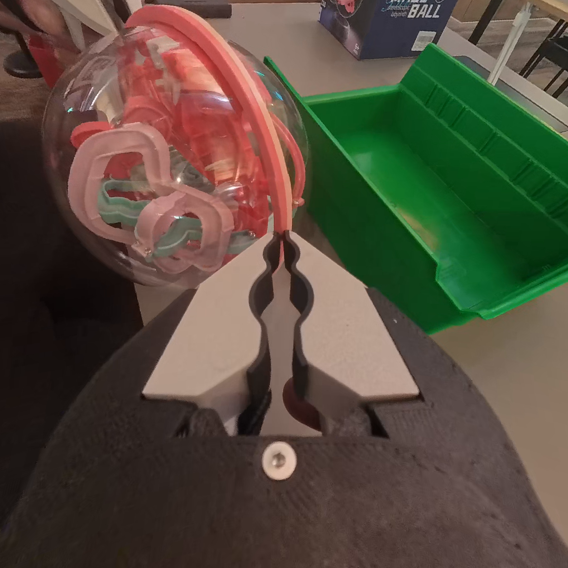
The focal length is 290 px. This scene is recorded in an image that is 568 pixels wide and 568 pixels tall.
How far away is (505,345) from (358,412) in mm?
268

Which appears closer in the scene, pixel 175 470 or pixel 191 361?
pixel 175 470

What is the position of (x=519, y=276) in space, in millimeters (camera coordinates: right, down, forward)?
(241, -10, 296)

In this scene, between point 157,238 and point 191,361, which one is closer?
point 191,361

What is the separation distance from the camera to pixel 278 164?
0.408 feet

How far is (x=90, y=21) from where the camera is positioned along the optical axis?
15.2 cm

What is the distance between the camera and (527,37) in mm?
2521

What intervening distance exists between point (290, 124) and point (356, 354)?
0.133 metres

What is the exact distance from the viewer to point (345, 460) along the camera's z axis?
0.052 m

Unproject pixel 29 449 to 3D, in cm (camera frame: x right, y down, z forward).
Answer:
(-16.2, 10.5, 19.3)

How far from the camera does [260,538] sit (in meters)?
0.044

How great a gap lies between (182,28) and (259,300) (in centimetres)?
12.6

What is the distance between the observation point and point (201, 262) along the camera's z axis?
0.497 ft

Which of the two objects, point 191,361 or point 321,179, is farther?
point 321,179

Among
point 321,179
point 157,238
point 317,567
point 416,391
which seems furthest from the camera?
point 321,179

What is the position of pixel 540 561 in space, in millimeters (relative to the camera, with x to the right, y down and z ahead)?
(37, 40, 45)

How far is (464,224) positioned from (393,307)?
299 millimetres

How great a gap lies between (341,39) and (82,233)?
23.40 inches

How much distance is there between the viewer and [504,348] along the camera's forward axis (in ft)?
0.849

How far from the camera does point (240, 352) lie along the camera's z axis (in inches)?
2.94

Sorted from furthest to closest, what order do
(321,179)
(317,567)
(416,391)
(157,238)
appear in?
(321,179), (157,238), (416,391), (317,567)

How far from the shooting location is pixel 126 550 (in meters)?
0.043
